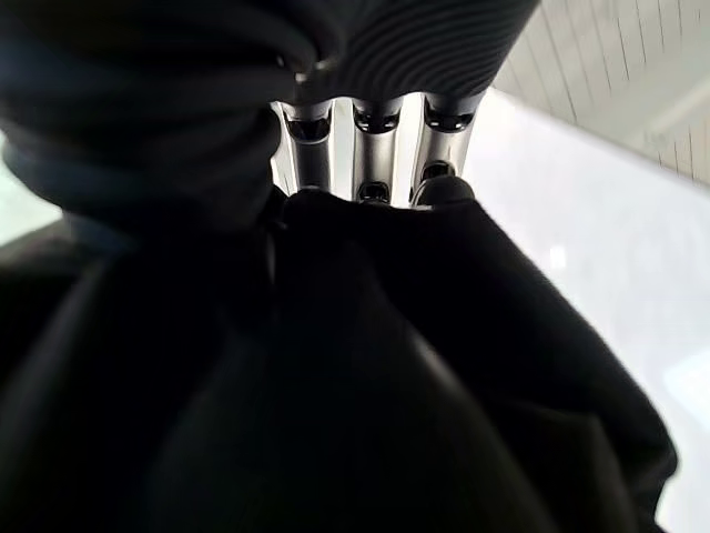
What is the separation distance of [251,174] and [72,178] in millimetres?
29

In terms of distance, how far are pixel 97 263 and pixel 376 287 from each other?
2.15 inches

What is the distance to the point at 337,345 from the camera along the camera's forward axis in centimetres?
6.4

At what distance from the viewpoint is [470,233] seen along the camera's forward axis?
3.22 inches

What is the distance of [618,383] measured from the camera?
0.205 ft

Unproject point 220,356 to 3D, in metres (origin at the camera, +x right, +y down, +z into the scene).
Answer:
(-0.021, 0.013, 0.062)

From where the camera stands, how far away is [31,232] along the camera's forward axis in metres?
0.076

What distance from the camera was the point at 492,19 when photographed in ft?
0.207

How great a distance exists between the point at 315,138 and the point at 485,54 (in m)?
0.063

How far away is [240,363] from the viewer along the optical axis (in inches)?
2.42

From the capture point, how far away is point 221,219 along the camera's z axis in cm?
7.0

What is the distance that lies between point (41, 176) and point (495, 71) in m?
0.095

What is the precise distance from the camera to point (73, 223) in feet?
0.222

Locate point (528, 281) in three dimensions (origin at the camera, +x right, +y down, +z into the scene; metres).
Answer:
(0.041, 0.000, 0.075)

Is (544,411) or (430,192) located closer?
(544,411)

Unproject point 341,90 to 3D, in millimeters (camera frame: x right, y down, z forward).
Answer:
(1, -42, 77)

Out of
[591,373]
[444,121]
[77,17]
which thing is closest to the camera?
[77,17]

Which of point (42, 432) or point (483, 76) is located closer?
point (42, 432)

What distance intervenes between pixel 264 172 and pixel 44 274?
4.6 cm

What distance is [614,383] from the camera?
6.2 centimetres

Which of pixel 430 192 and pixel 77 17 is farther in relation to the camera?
pixel 430 192

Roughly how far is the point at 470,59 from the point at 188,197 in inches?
2.45

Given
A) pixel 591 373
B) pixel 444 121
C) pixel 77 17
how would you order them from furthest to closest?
pixel 444 121 → pixel 591 373 → pixel 77 17
